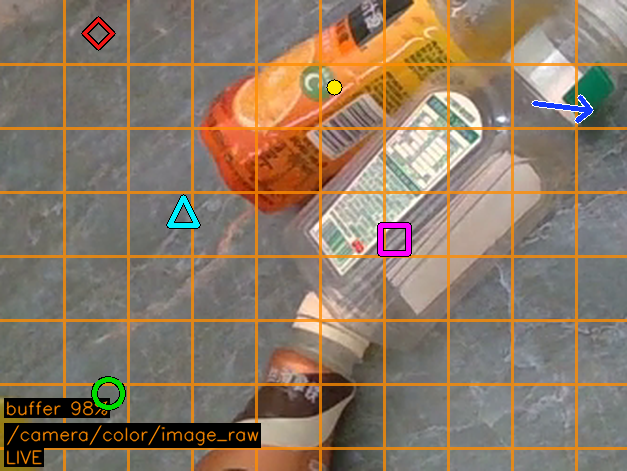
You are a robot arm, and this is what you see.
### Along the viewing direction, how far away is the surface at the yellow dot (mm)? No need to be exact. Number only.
308

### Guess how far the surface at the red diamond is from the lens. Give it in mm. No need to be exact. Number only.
562

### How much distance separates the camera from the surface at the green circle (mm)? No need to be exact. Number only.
411

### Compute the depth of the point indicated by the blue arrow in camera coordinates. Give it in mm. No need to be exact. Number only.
265

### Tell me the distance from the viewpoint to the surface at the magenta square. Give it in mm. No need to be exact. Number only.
261

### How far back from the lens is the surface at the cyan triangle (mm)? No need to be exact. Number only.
427

